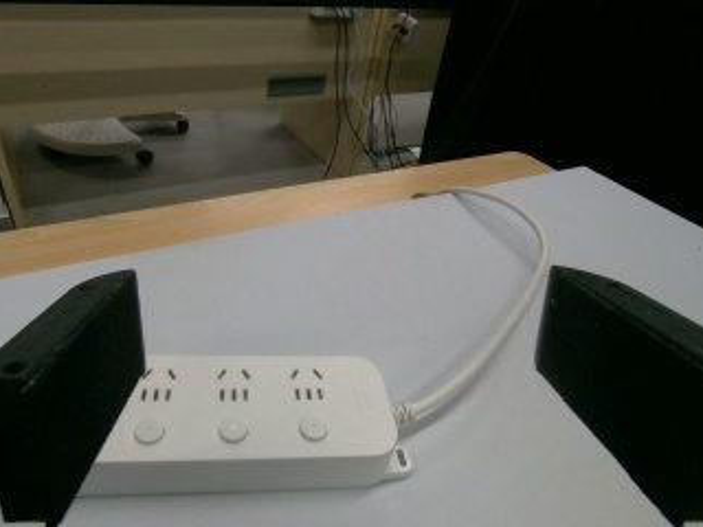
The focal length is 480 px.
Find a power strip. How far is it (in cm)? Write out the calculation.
Position in the image: (238, 422)
Endpoints: (241, 356), (245, 490)
Span in the image = √((245 − 241)² + (490 − 356)²) = 134 px
True span ≈ 7.2 cm
Depth = focal length × true span ÷ span in the image = 480 × 7.2 ÷ 134 = 25.8 cm
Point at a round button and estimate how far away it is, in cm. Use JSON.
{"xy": [150, 429], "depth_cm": 23.8}
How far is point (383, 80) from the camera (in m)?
1.70
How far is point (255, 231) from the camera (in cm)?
44.7
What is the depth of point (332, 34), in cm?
153.0
